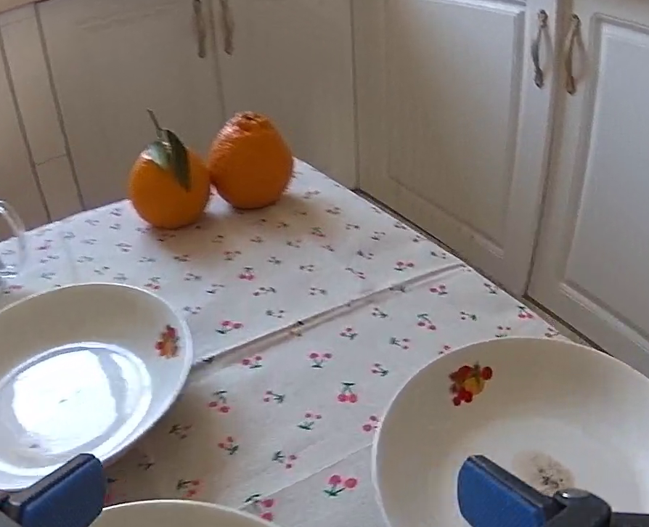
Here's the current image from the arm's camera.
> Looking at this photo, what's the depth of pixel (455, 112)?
Approx. 112.4 centimetres
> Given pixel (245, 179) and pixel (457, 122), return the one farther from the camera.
Pixel (457, 122)
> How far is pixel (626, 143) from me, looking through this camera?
Approx. 79.0 centimetres
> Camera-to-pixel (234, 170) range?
Approx. 49.5 centimetres
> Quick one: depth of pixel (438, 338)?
Approx. 35.5 centimetres
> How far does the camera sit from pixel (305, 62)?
Approx. 130.8 centimetres
